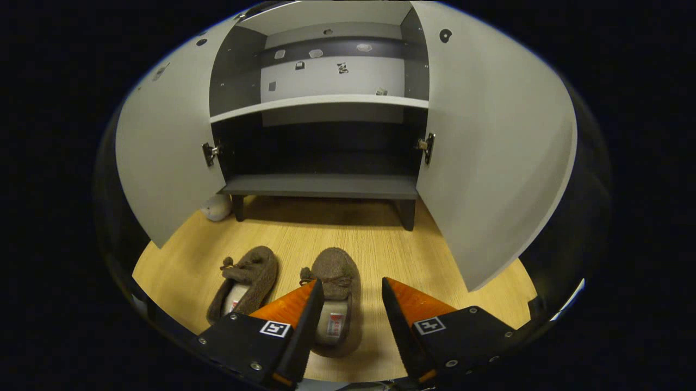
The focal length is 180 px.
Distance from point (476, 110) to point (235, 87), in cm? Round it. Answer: 58 centimetres
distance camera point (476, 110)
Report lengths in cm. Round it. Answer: 13 centimetres
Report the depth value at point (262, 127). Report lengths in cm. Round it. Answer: 54 centimetres
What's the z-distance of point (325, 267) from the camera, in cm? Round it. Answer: 26 centimetres
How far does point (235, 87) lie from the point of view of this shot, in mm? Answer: 319 millimetres
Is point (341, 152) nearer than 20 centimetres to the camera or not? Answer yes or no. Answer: no
